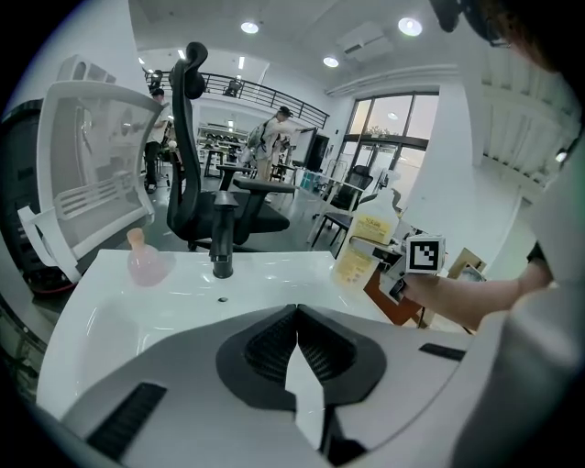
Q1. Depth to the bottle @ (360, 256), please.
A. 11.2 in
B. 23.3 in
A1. A. 11.2 in

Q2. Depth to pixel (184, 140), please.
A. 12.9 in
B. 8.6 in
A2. A. 12.9 in

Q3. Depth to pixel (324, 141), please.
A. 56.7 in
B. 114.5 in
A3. A. 56.7 in

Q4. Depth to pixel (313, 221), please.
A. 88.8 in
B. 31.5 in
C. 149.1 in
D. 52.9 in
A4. A. 88.8 in

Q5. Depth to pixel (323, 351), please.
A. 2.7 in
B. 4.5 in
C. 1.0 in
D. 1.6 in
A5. A. 2.7 in

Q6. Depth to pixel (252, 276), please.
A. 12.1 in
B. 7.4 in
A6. A. 12.1 in

